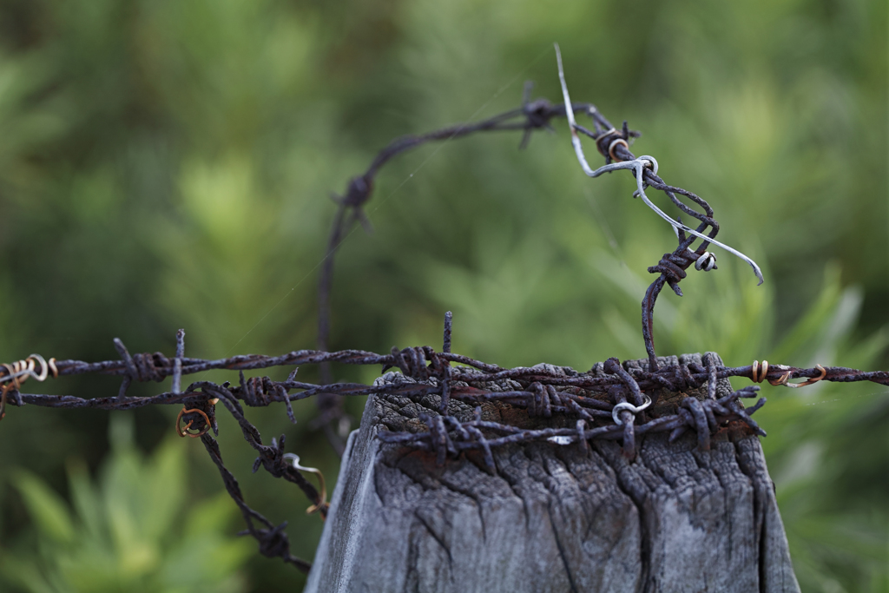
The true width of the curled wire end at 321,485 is 1.2cm.
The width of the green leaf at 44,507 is 1.7cm.
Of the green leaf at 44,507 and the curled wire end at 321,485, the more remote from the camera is the green leaf.
